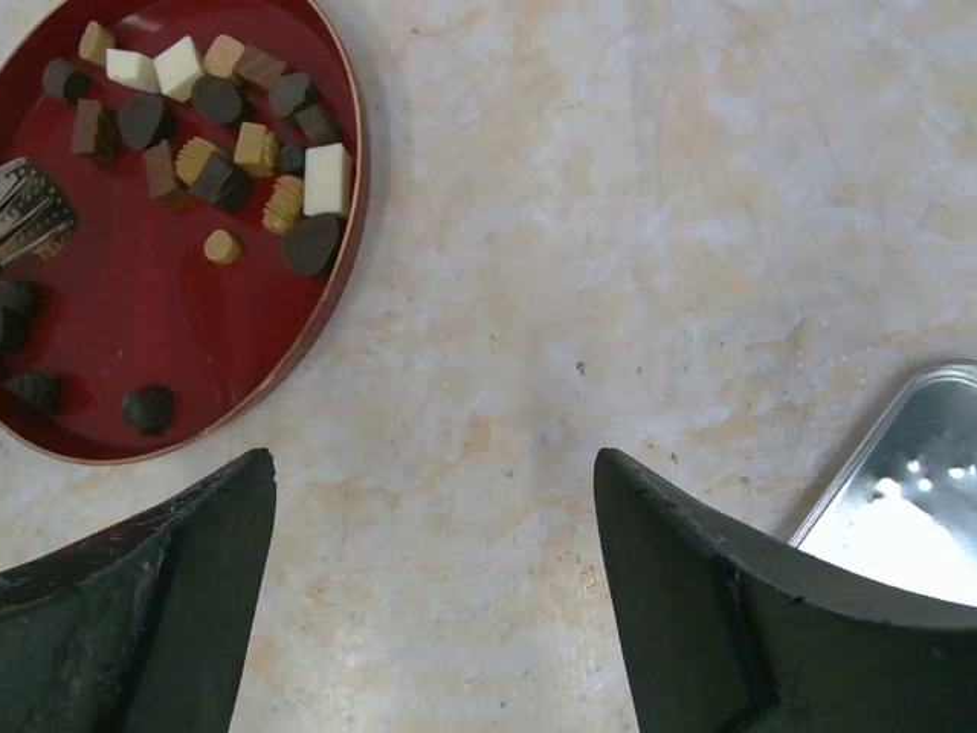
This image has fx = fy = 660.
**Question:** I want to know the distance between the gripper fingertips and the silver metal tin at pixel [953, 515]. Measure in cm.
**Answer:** 21.8

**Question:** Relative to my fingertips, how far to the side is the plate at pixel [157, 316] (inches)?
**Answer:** left: 6.5

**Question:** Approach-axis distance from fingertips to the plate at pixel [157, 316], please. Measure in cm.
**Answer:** 19.0

